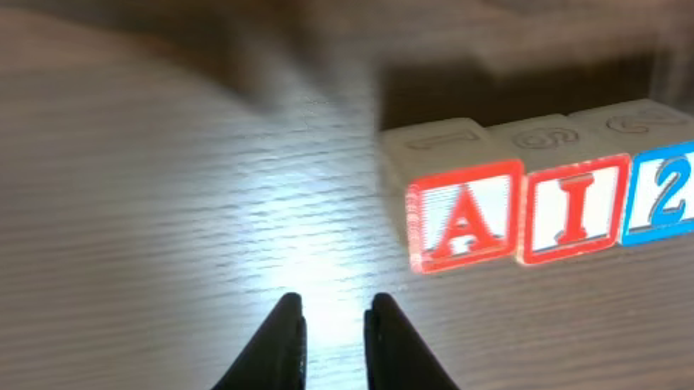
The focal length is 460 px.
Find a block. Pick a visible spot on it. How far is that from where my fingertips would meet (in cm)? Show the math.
Where the fingertips would meet: pixel (327, 319), depth ≈ 9.5 cm
Block: pixel (679, 148), depth ≈ 11.4 cm
Ahead = object depth - fingertip depth = 11.4 - 9.5 = 1.9 cm
Right of the fingertips ≈ 8.8 cm
Down from the fingertips ≈ -3.6 cm
Straight-line distance = √(ahead² + right² + down²) = √(1.9² + 8.8² + (-3.6)²) = 9.7 cm
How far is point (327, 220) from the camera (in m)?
0.141
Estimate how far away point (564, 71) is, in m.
0.134
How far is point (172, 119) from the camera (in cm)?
12.0
